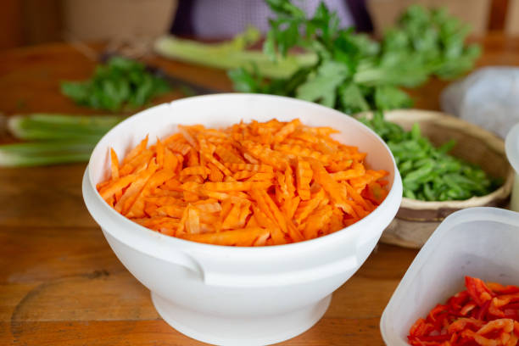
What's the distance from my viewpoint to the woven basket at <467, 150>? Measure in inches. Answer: It's 33.7 inches away.
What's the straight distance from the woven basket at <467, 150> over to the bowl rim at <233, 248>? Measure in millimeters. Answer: That's roughly 395 millimeters.
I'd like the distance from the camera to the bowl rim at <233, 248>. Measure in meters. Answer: The bowl rim at <233, 248> sits about 0.559 meters away.
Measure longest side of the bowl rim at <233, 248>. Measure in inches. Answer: I make the bowl rim at <233, 248> about 9.3 inches.
